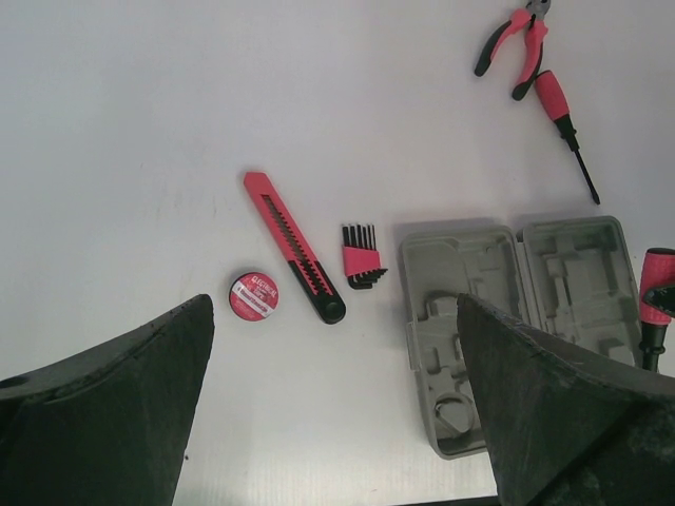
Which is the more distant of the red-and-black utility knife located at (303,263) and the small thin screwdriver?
That's the small thin screwdriver.
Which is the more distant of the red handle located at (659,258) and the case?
That's the case.
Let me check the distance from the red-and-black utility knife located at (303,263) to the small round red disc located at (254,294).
Estimated: 0.051 metres.
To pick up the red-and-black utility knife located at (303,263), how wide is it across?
About 0.024 metres.
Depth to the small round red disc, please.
Depth: 0.359 metres.
